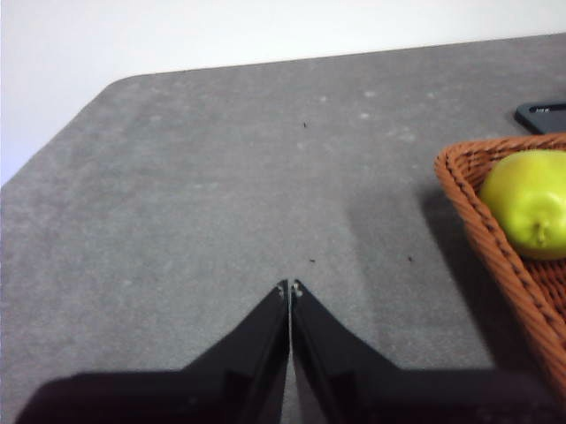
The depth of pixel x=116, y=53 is 70.9cm.
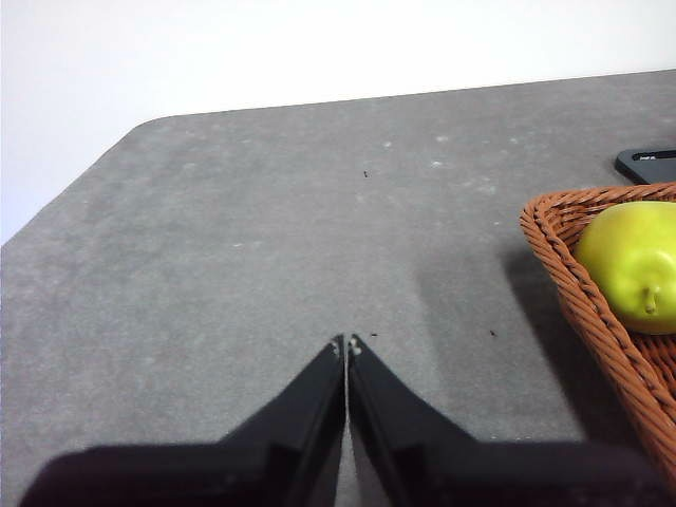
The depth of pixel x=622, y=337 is 19.9cm.
